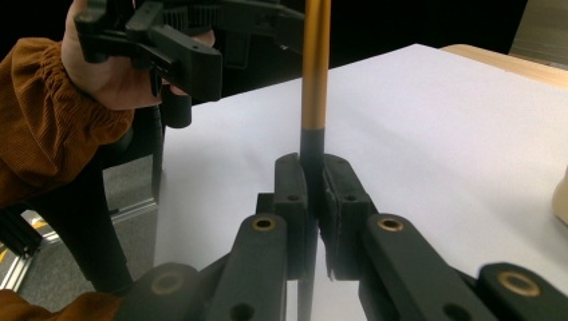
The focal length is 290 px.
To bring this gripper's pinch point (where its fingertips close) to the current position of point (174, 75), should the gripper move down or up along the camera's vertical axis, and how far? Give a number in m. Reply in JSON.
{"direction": "up", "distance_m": 0.045}

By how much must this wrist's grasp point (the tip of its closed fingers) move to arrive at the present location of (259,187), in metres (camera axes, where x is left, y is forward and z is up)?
(0.035, 0.197, -0.024)

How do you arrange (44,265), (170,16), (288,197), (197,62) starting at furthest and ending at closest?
(44,265)
(170,16)
(197,62)
(288,197)

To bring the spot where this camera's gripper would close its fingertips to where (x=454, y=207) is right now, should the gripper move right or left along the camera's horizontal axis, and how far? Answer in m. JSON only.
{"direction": "right", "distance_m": 0.135}

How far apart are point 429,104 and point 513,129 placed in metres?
0.097

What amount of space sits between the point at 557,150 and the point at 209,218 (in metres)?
0.338

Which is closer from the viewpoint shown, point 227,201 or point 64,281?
point 227,201

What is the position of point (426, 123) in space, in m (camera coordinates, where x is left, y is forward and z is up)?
(-0.172, 0.348, 0.043)

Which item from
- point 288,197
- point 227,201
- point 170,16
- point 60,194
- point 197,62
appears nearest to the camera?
point 288,197

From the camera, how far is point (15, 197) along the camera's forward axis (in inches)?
11.22

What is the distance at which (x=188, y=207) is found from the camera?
30.4 centimetres

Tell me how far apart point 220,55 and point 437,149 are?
0.878 ft

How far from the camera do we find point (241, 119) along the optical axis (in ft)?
1.454

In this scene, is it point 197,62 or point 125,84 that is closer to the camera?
point 197,62

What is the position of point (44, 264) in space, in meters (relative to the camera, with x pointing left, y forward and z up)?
(1.009, 1.220, -0.444)

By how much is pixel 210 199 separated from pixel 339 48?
686 millimetres

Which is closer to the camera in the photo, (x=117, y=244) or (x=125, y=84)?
(x=125, y=84)

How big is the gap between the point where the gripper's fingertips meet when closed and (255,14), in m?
0.142

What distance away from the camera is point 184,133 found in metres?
0.442

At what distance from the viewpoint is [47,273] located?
1.172 meters

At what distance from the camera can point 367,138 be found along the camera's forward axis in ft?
1.132

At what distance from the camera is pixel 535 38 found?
1.274 metres

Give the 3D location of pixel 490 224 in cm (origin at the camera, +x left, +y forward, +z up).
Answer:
(-16.1, 22.4, -5.0)

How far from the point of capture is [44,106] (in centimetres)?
24.2

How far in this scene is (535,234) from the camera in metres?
0.211

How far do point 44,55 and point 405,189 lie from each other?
0.331 meters

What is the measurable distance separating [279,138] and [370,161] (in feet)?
0.405
